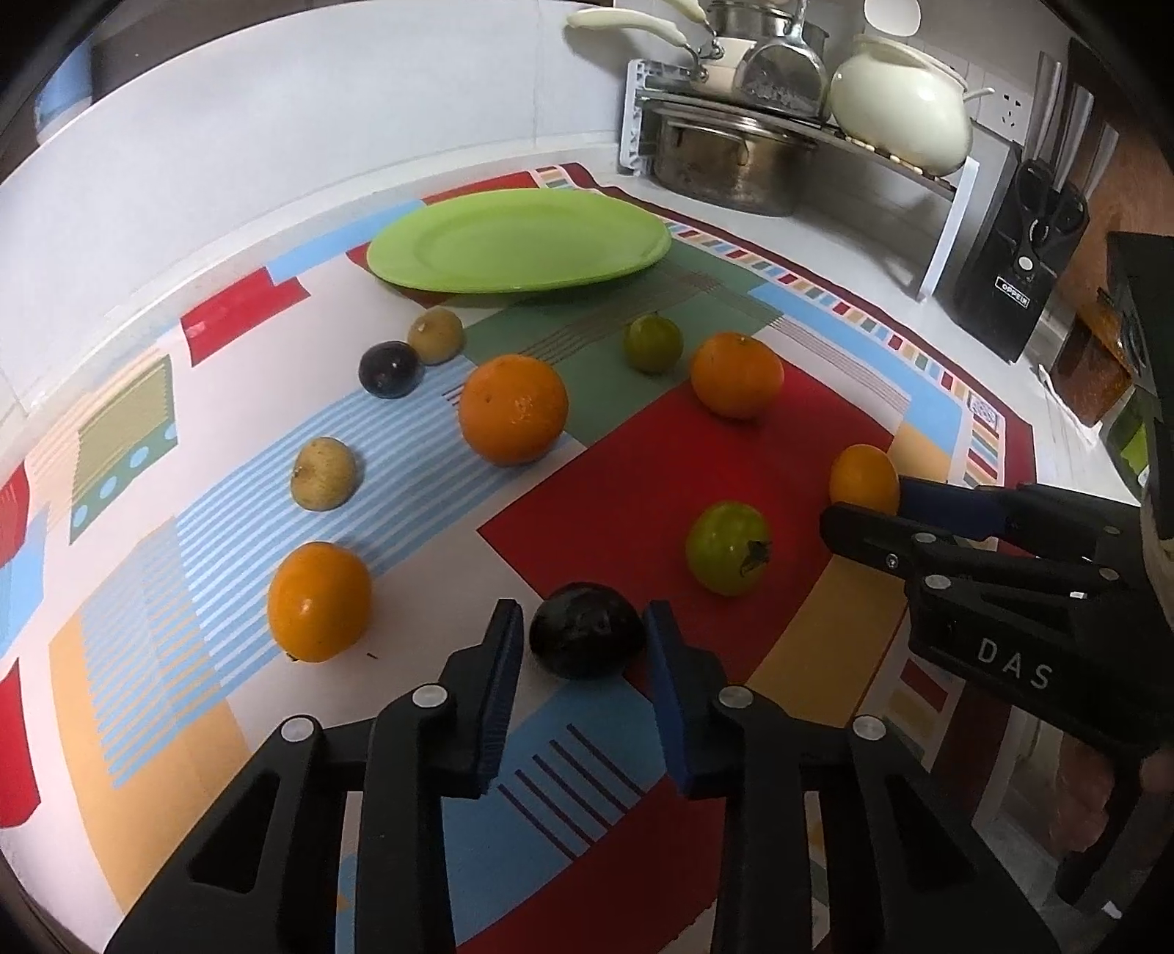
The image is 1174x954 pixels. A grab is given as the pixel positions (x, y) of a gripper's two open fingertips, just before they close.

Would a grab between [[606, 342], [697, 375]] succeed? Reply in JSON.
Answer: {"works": false, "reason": "blocked"}

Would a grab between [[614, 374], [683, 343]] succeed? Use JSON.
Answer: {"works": true}

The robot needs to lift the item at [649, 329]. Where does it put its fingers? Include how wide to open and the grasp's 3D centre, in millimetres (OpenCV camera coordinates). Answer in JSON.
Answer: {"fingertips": [[608, 376], [685, 341]], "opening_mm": 55, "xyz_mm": [33, -69, 210]}

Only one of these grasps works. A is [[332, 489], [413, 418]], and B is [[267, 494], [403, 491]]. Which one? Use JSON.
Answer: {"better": "B", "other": "finger_hits_object"}

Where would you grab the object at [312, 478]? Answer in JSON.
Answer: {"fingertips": [[280, 525], [383, 454]]}

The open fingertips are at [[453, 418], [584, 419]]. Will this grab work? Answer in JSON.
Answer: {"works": true}

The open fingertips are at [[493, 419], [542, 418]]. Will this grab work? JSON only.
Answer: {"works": false, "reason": "too_narrow"}

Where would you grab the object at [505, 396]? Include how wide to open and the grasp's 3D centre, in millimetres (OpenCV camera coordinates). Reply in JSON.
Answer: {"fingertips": [[423, 486], [590, 388]], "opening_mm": 81, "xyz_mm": [-27, -26, 172]}

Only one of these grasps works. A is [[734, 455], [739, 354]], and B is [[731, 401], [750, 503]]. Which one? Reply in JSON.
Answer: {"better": "A", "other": "finger_hits_object"}

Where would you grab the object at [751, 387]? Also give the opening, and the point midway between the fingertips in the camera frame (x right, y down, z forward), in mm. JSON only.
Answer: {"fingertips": [[652, 382], [803, 412]], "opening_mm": 73, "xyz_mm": [67, -45, 192]}

